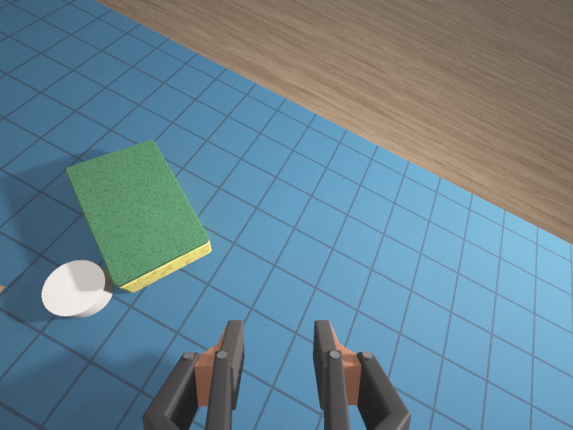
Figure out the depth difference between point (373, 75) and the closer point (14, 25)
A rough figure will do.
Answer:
114 centimetres.
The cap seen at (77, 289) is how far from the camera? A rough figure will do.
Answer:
18 centimetres.
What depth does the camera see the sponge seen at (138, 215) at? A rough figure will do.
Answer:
19 centimetres.
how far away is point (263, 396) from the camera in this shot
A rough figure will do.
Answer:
18 centimetres.
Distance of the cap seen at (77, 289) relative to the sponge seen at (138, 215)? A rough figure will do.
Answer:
6 centimetres.
